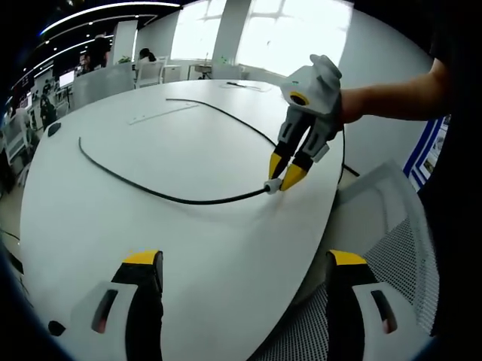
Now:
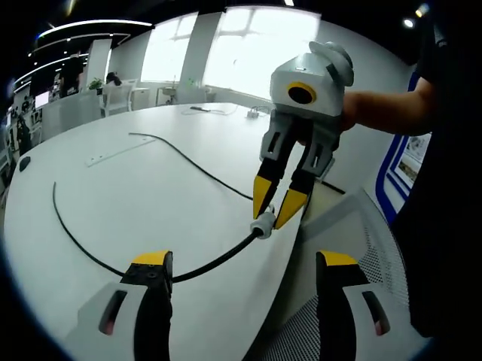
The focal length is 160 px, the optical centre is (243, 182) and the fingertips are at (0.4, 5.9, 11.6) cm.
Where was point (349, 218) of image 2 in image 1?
[380, 184]
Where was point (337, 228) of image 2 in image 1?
[370, 193]
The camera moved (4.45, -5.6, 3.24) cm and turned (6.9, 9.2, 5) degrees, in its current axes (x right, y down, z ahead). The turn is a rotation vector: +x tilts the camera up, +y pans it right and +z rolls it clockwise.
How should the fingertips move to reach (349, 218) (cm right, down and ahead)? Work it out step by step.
Same point in image 1: (380, 184)
Lens distortion: too large to triangulate
Depth by eye ≈ 25.3 cm
Right of the camera ≈ 20.3 cm
Down from the camera ≈ 7.0 cm
From the fingertips = (right, down, depth) − fingertips = (20.3, 7.0, 25.3) − (0.4, 5.9, 11.6) = (19.9, 1.1, 13.7) cm
Would closing now pinch that exact spot? no
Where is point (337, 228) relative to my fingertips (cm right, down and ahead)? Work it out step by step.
Same point in image 1: (370, 193)
Lens distortion: too large to triangulate
Depth by eye ≈ 26.7 cm
Right of the camera ≈ 18.6 cm
Down from the camera ≈ 9.1 cm
From the fingertips = (right, down, depth) − fingertips = (18.6, 9.1, 26.7) − (0.4, 5.9, 11.6) = (18.2, 3.2, 15.1) cm
Would closing now pinch that exact spot? no
